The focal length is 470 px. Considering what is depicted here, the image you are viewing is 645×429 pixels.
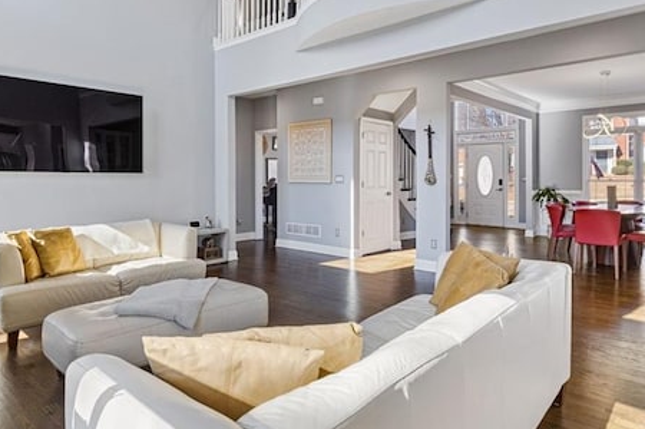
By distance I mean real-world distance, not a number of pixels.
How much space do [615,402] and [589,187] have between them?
7.39 m

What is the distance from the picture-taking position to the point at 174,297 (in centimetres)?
278

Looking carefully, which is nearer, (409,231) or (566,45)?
(566,45)

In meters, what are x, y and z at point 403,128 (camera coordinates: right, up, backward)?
(1.55, 1.65, -8.72)

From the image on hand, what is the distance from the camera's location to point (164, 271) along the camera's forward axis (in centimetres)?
413

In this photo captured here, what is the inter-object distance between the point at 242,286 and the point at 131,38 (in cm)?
405

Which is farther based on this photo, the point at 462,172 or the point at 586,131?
the point at 462,172

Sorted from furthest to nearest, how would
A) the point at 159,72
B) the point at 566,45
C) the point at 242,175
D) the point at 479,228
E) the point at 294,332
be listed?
the point at 479,228
the point at 242,175
the point at 159,72
the point at 566,45
the point at 294,332

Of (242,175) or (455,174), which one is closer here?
(242,175)

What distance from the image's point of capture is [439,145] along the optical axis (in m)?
5.55

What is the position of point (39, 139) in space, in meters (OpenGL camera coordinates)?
(-3.04, 0.81, -5.04)

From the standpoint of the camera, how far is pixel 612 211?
5.19 m

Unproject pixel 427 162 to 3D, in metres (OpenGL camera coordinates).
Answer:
(1.30, 0.64, -5.64)

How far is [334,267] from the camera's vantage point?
5.92 meters

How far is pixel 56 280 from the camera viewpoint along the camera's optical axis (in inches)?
140

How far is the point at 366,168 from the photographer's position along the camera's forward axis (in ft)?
22.6

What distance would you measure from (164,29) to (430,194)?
4.03m

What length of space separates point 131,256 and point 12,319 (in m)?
1.34

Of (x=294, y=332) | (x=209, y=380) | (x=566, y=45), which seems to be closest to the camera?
(x=209, y=380)

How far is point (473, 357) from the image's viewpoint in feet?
4.58

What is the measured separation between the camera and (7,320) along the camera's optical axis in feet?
10.6

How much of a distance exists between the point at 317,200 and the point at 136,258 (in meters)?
3.17

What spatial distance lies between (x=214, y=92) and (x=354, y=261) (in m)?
3.09
